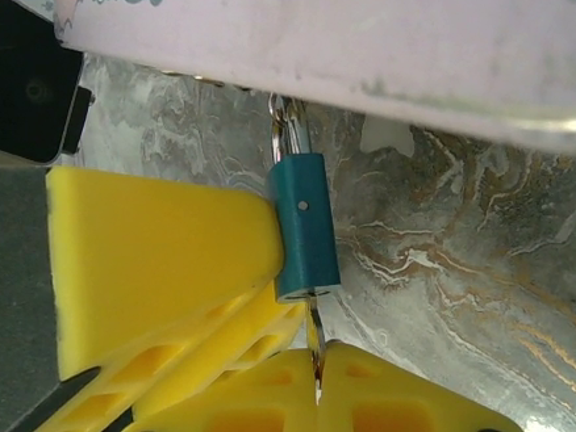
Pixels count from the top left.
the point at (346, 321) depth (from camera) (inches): 6.1
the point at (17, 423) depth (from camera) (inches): 3.2
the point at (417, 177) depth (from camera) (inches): 5.1
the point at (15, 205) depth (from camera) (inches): 3.5
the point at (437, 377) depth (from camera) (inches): 5.0
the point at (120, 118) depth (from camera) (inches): 14.7
